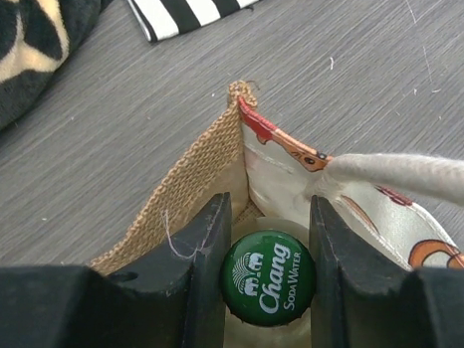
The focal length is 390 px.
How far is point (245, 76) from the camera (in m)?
0.319
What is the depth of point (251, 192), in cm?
18.9
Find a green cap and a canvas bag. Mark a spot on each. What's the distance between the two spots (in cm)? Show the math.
Green cap: pixel (267, 279), depth: about 10.7 cm
Canvas bag: pixel (245, 157), depth: about 17.0 cm
Difference in the image plane: about 3.6 cm
Depth difference = 17.0 - 10.7 = 6.3 cm
Straight-line distance = sqrt(difference in the image plane^2 + depth difference^2) = sqrt(3.6^2 + 6.3^2) = 7.3 cm
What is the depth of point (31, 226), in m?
0.277
